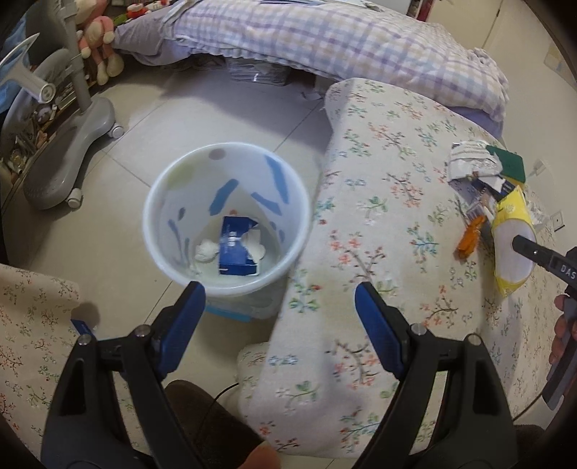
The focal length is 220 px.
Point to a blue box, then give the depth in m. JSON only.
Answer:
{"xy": [236, 249], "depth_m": 0.369}

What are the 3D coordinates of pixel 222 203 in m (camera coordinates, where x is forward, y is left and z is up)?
(0.370, 0.099, 0.042)

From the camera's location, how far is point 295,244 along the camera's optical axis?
0.217 m

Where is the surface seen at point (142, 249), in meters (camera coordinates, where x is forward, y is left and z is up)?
(0.502, 0.359, -0.057)

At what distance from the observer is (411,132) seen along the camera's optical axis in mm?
283

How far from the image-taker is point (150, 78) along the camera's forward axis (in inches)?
33.72

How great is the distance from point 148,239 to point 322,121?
0.734 m

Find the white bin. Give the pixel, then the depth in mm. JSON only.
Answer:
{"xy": [152, 224], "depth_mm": 212}

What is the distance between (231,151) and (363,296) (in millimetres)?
236

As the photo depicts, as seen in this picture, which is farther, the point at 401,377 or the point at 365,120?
the point at 365,120

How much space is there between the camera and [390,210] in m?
0.222

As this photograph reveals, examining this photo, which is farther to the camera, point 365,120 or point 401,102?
point 401,102

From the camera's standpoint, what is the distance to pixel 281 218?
33.1 cm

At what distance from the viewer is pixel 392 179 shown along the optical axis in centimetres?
24.1

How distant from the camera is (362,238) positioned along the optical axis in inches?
8.28

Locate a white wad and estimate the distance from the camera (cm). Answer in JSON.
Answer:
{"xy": [206, 251], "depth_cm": 36.4}

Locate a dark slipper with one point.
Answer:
[202, 415]

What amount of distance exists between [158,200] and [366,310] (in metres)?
0.238

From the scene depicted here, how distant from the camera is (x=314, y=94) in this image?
79.8 cm

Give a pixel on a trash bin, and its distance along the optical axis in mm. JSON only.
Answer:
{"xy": [238, 310], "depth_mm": 350}

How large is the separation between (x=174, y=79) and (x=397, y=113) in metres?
1.059

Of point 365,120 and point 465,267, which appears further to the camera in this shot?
point 365,120
